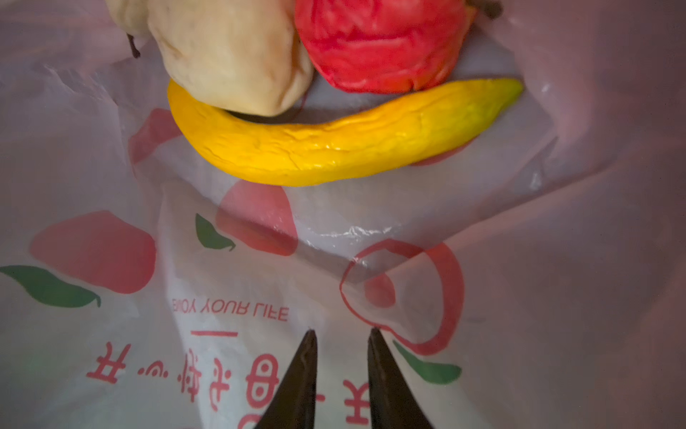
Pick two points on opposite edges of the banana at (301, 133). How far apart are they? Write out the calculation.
True span ≈ 14.7 cm
Edges: (182, 134), (482, 132)
Span in the image = sqrt((482 - 182)^2 + (134 - 132)^2) = 300 px
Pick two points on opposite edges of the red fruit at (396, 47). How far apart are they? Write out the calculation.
True span ≈ 6.2 cm
Edges: (306, 47), (461, 47)
Span in the image = 461 - 306 = 155 px
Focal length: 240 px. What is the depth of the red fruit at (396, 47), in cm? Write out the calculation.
Distance = focal length * true span / span in the image = 240 * 6.2 / 155 = 9.6 cm
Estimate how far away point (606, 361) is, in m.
0.10
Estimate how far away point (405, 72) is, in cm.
9.5
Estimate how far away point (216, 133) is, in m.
0.12
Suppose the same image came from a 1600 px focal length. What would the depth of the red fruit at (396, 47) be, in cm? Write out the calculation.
Distance = focal length * true span / span in the image = 1600 * 6.2 / 155 = 64.0 cm
